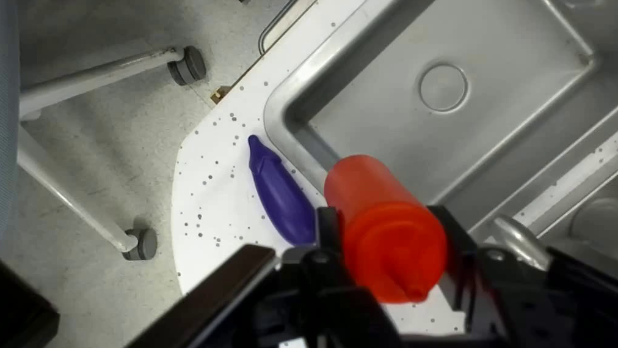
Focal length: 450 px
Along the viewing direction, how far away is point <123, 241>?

Roughly 82.4 centimeters from the viewpoint.

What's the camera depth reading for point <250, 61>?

Close to 84.2 centimeters.

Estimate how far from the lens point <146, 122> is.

About 87.4 centimeters from the camera.

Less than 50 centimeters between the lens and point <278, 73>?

yes

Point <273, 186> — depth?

Its depth is about 30.9 centimeters.

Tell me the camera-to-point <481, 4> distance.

Approximately 35.3 centimeters.

